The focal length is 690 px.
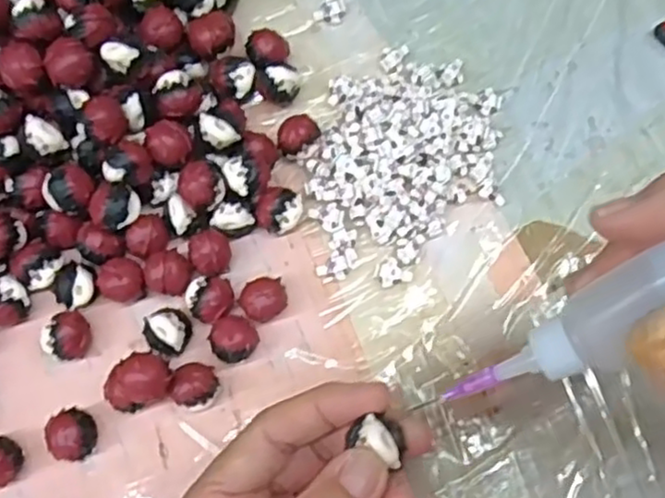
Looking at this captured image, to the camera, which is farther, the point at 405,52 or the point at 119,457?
the point at 405,52

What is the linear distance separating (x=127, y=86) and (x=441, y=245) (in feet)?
0.501

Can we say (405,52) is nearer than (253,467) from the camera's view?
No

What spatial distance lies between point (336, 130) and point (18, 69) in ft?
0.447

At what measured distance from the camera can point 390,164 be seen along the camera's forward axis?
31.1 centimetres

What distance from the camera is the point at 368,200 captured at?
1.012 feet

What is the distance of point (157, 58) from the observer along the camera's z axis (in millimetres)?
315

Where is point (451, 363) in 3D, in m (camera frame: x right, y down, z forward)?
(0.051, 0.049, 0.294)

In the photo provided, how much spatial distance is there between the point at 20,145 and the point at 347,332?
15.9 centimetres

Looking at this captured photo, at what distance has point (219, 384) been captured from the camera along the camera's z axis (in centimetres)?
28.9

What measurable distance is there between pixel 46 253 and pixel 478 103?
8.20 inches

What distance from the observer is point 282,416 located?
23.3 cm

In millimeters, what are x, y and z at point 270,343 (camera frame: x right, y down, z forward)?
(-27, 41, 302)

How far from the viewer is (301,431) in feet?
0.765

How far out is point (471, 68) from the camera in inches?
13.49

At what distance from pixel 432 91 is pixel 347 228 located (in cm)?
8.1

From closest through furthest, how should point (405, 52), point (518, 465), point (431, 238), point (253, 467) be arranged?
point (253, 467)
point (518, 465)
point (431, 238)
point (405, 52)

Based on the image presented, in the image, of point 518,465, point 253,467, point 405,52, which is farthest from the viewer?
point 405,52

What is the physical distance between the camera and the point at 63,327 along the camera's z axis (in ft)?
0.956

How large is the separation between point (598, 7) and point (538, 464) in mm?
228

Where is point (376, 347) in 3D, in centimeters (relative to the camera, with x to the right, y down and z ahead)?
(1.9, 4.3, 29.8)

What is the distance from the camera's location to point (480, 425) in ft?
0.946
